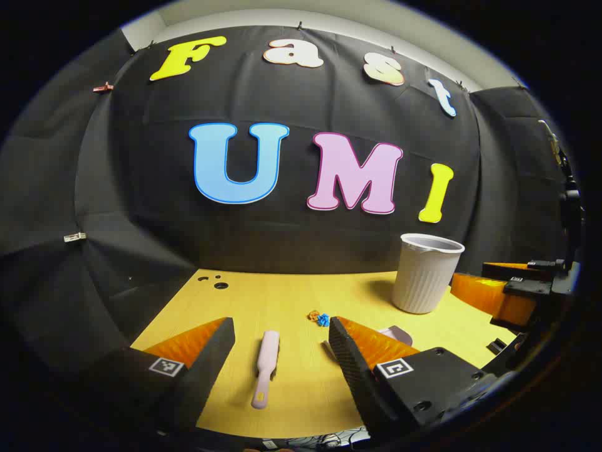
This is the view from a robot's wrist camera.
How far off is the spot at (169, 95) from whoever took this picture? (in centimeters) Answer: 45
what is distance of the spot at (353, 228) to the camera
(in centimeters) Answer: 72
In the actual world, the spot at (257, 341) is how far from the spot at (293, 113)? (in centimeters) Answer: 74
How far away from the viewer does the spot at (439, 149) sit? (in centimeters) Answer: 66
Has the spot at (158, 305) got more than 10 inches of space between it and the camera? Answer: Yes.
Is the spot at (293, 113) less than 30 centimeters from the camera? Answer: No.
